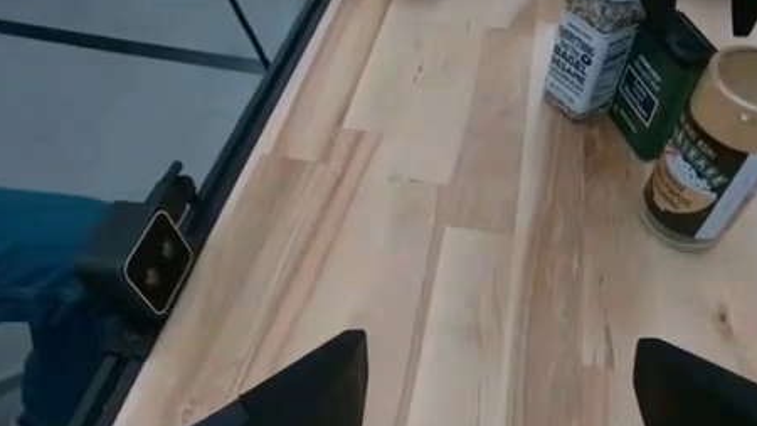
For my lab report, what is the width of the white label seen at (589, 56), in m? The white label seen at (589, 56): about 0.049 m.
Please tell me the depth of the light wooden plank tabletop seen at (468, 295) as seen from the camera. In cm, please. 32.0 cm, roughly.
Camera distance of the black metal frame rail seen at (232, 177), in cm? Close to 36.0 cm.
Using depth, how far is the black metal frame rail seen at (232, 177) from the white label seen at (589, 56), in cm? Around 25.2 cm.
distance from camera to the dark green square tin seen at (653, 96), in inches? I'd say 14.2 in.
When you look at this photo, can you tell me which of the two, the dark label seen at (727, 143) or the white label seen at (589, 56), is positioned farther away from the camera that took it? My answer is the white label.
